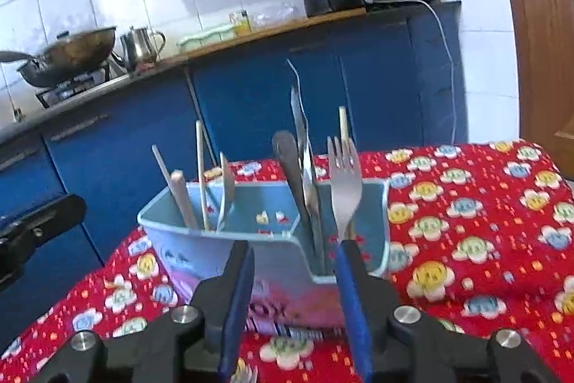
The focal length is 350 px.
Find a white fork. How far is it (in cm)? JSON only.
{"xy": [346, 179], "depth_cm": 23.3}
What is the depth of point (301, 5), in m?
1.479
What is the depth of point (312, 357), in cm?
22.8
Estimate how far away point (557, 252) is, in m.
0.236
